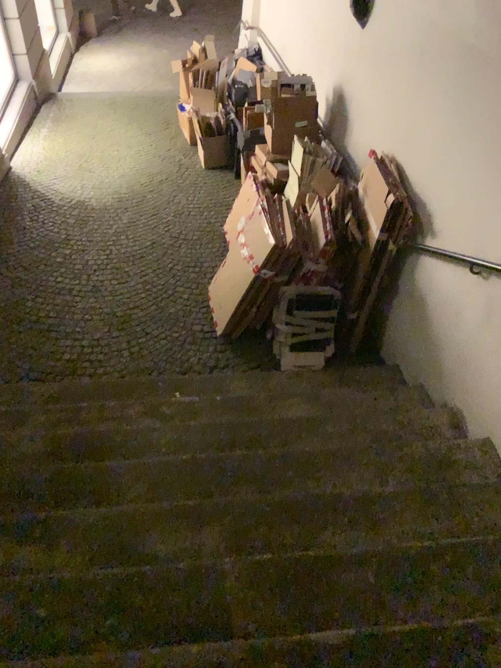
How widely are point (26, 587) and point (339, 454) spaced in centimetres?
140

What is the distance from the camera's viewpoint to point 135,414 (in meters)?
3.07

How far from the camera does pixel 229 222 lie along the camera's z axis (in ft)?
13.5

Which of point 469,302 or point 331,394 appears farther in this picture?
point 331,394

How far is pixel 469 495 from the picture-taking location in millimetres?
2311

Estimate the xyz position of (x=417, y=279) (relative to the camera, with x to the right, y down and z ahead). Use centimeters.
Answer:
(99, -28, 327)

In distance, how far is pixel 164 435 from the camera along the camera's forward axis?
9.27 ft

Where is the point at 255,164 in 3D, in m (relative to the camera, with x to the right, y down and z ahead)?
(0.06, -1.44, 4.91)

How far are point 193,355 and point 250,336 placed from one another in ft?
1.51

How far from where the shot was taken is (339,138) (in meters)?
4.38

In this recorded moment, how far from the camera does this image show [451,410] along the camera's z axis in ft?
9.59

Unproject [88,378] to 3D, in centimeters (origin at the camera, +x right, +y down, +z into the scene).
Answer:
(-104, 33, 359)

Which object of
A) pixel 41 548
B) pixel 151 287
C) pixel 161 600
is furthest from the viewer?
pixel 151 287

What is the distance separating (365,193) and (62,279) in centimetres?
248

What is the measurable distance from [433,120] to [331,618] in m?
2.43

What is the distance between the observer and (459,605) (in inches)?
67.9

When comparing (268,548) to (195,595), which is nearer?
(195,595)

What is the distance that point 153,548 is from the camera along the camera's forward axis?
199 cm

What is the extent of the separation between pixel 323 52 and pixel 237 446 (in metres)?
3.42

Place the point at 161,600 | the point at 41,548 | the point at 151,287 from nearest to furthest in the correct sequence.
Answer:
1. the point at 161,600
2. the point at 41,548
3. the point at 151,287

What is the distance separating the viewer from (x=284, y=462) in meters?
2.53

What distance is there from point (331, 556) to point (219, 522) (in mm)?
468

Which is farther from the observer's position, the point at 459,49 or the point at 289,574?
the point at 459,49
